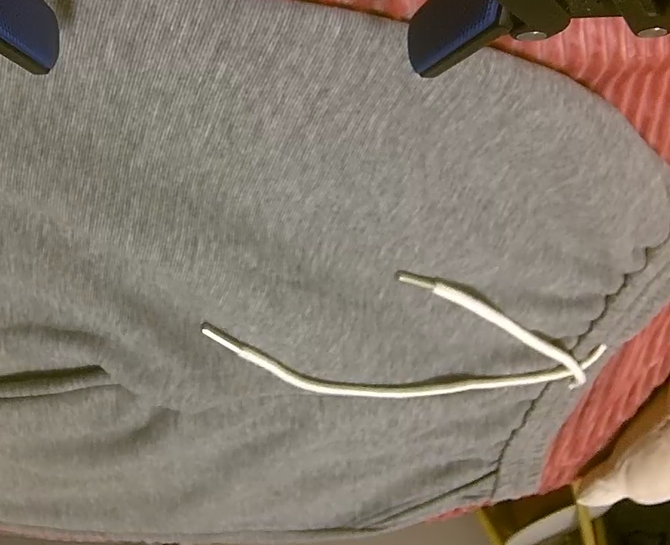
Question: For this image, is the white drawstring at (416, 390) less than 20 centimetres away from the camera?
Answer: no

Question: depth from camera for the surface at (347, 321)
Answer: approximately 29.5 centimetres

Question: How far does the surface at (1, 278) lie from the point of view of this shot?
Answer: approximately 23.3 centimetres

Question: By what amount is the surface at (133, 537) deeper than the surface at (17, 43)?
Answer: approximately 36.5 centimetres

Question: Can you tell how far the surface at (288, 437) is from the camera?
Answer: approximately 35.5 centimetres

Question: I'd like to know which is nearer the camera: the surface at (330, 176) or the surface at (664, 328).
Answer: the surface at (330, 176)

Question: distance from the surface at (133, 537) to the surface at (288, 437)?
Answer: approximately 23.8 centimetres

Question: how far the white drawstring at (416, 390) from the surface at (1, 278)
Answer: approximately 24.4 centimetres

